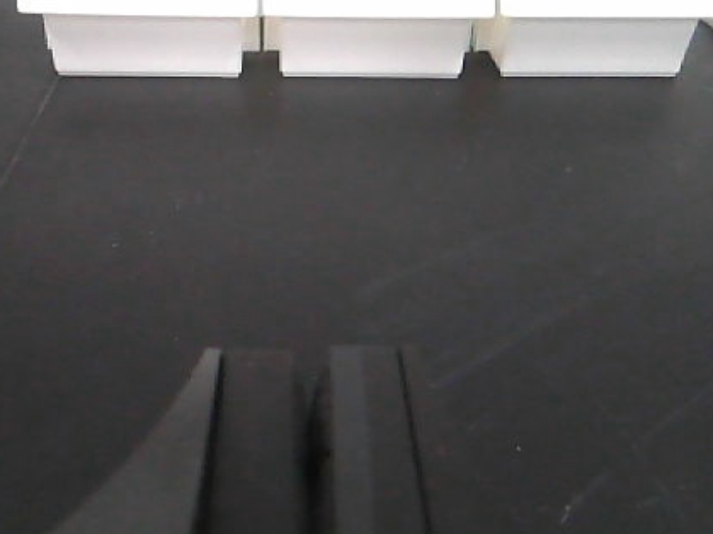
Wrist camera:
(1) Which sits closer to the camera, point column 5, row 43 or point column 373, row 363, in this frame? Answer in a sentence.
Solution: Pretty sure it's point column 373, row 363.
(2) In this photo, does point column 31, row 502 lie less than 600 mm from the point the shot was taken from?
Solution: yes
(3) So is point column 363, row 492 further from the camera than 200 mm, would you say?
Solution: no
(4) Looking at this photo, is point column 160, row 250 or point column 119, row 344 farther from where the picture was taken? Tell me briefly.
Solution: point column 160, row 250
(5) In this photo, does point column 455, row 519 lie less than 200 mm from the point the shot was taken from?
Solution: yes
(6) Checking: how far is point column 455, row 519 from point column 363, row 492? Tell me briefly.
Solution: Roughly 9 mm in a straight line.
